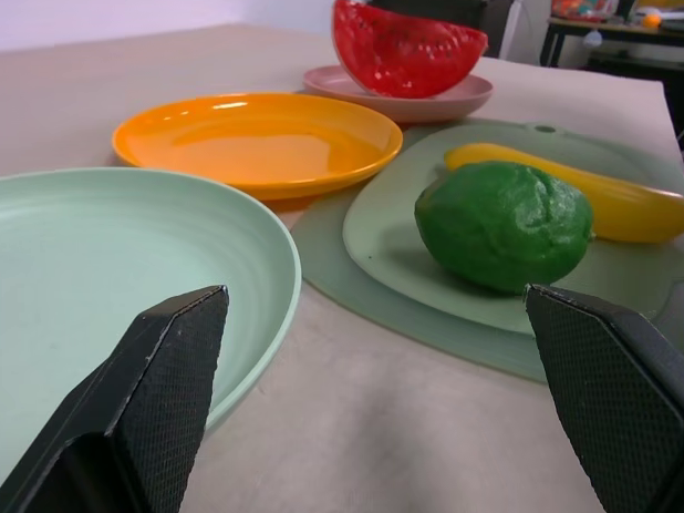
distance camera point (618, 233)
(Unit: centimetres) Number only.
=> 22.3
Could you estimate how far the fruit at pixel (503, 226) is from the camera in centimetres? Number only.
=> 15.9
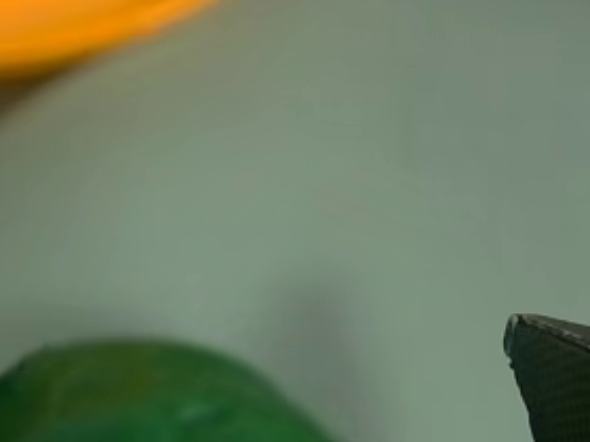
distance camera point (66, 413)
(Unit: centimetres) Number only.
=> 8.0
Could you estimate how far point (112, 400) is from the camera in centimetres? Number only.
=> 8.2
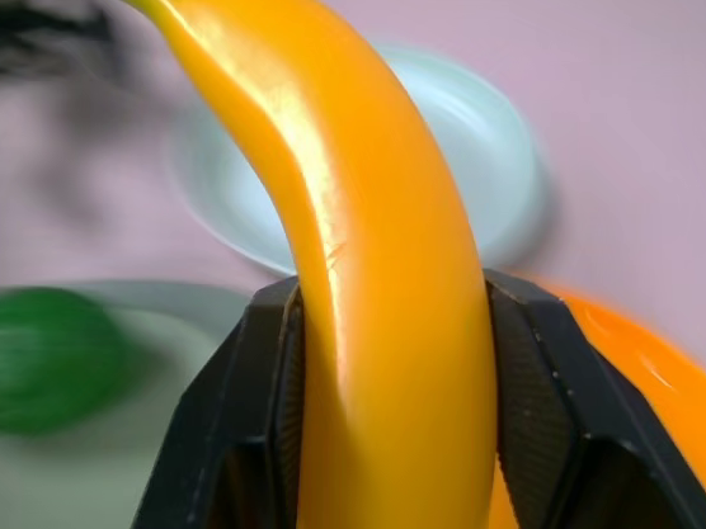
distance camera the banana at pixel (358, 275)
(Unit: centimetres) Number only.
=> 8.1
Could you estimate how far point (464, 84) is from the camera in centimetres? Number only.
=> 31.5
